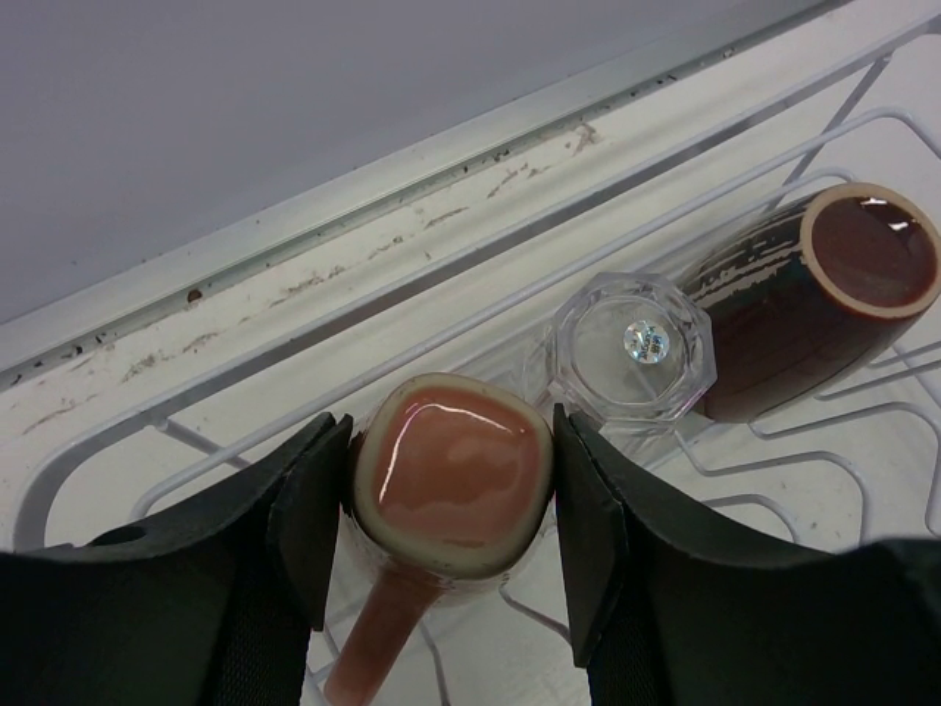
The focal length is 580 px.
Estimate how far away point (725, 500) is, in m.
0.244
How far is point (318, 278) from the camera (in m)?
0.257
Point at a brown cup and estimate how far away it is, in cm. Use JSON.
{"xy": [812, 290], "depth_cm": 15.3}
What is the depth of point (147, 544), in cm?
7.0
